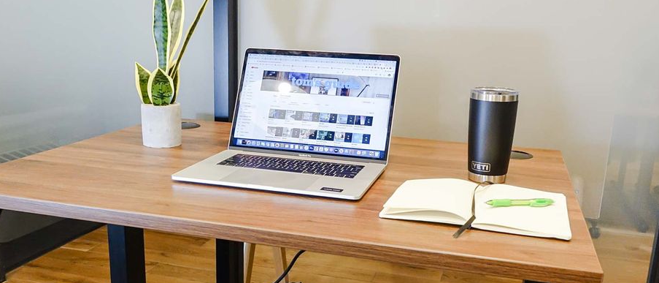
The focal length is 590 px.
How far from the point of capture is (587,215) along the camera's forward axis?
1733mm

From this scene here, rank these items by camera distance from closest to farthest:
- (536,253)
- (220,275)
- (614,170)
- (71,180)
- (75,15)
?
1. (536,253)
2. (71,180)
3. (220,275)
4. (614,170)
5. (75,15)

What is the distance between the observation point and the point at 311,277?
2.10 metres

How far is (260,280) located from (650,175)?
128 cm

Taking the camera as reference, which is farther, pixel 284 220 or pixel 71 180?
pixel 71 180

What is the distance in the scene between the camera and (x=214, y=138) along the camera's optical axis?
4.80ft

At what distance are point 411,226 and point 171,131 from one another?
27.0 inches

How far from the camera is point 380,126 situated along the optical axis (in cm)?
124

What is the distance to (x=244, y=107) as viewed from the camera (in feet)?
4.31

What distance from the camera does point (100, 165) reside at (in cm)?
118

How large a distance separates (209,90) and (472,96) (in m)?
1.13

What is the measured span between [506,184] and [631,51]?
0.76 metres

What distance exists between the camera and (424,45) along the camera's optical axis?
1745mm

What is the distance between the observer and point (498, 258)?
0.76m

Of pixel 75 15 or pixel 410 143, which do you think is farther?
pixel 75 15

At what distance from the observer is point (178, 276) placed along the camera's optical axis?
209 cm

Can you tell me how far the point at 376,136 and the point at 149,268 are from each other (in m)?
1.28

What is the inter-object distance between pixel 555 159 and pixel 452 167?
26 cm

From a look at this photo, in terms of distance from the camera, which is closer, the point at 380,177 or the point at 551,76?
the point at 380,177

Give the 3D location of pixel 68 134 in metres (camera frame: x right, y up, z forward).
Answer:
(-0.93, 0.02, 2.12)

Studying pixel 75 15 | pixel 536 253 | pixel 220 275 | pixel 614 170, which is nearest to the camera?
pixel 536 253

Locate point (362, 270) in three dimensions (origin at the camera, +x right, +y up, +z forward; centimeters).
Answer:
(12, -47, 215)

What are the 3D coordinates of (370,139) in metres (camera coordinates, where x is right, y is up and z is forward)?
(0.09, 0.00, 1.24)
